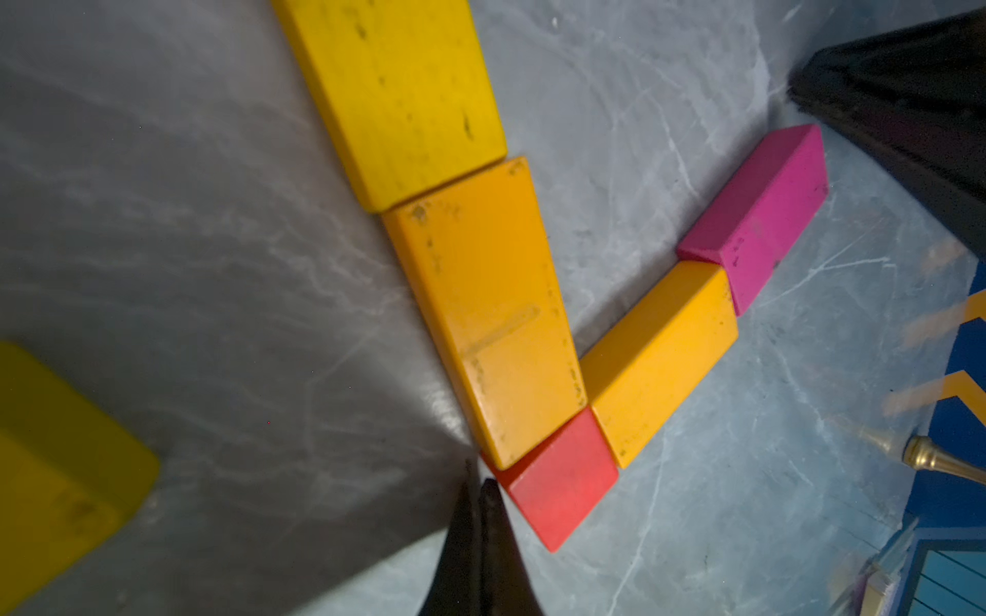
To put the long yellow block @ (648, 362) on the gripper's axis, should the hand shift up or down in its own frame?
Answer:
up
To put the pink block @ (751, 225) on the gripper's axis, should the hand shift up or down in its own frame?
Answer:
up
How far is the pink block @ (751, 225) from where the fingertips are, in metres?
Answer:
0.116 meters
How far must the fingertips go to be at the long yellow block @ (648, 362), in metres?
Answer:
0.060 meters
